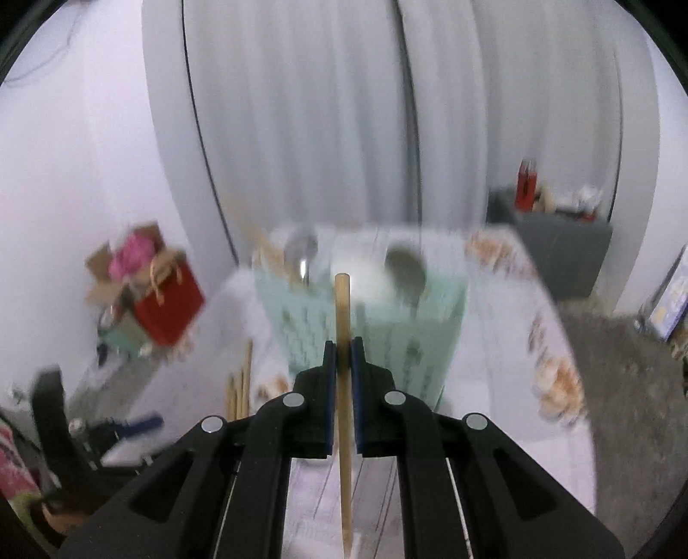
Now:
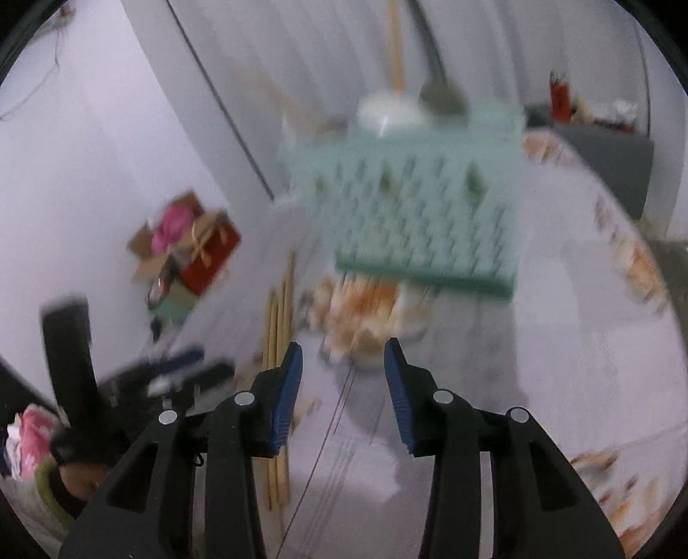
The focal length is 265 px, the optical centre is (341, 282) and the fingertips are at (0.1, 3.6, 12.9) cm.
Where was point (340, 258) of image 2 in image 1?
[295, 366]
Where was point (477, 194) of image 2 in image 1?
[414, 356]
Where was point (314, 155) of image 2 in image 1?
[284, 295]
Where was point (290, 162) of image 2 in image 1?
[263, 292]
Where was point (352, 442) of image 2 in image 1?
[298, 515]
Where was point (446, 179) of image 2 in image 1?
[391, 342]
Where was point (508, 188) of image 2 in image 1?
[439, 356]
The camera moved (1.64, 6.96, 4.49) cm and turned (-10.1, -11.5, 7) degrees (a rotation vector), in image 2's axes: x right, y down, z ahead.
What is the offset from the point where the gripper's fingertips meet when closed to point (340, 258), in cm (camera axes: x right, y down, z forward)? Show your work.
Same point in image 1: (295, 366)
Lens distortion: small
With the camera's turn undone = (295, 366) rotated by (10.1, 11.5, -7) degrees = (357, 318)
Shift in y = 318 - 258 = 60 px
Pixels from centre = 318 - 282 = 36 px
Depth = (focal length · move down - pixels from centre · move ahead) / shift = (265 · 6.96 - 36 · 4.49) / 60 = (1844.4 - 161.64) / 60 = 1682.76 / 60 = 28.0 cm
Right of the camera = (x - centre x) · depth / focal length = (340 - 341) · 28.0 / 265 = -0.1 cm
Down from the camera = (y - centre y) · depth / focal length = (258 - 282) · 28.0 / 265 = -2.5 cm
From the fingertips = (right, down, depth) - fingertips = (-0.1, -2.5, 28.0) - (0.1, 3.6, 12.9) = (-0.2, -6.1, 15.1) cm
Between the fingers? no
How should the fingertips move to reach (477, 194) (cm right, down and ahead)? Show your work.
Same point in image 1: (414, 356)
Lens distortion: too large to triangulate
Estimated depth ≈ 14.2 cm
Right of the camera ≈ 8.4 cm
Down from the camera ≈ -5.4 cm
From the fingertips = (right, down, depth) - fingertips = (8.4, -5.4, 14.2) - (0.1, 3.6, 12.9) = (8.3, -9.0, 1.3) cm
Between the fingers? no
